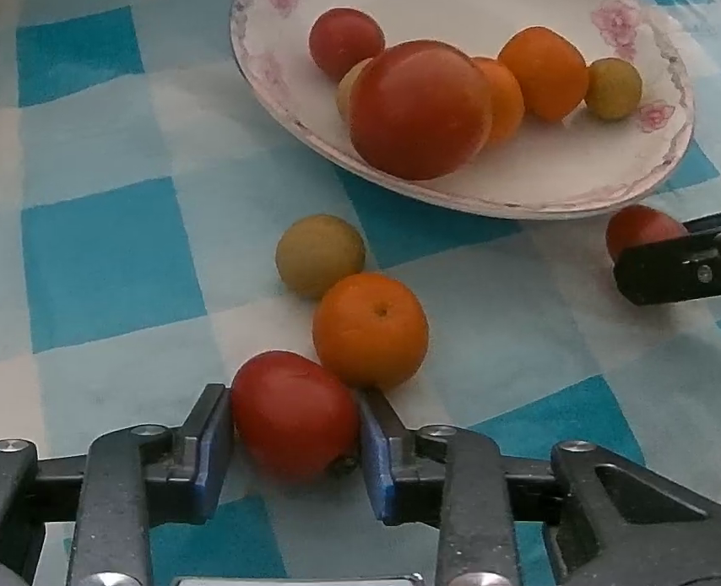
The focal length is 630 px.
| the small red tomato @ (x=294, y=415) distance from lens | 13.7 cm |
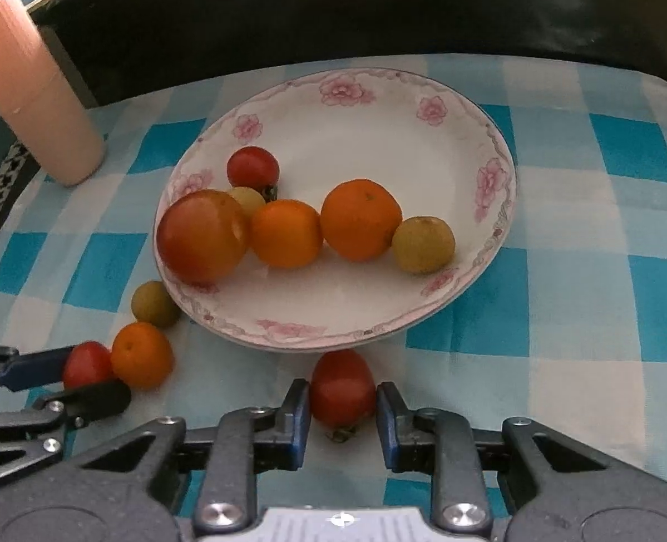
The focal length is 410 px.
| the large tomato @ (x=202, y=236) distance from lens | 16.4 cm |
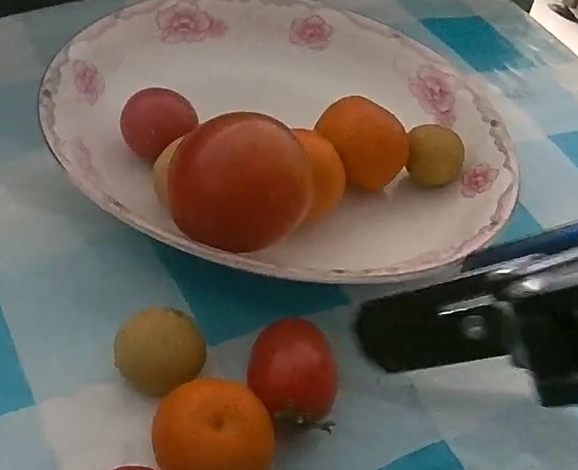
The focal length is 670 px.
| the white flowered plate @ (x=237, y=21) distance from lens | 30.7 cm |
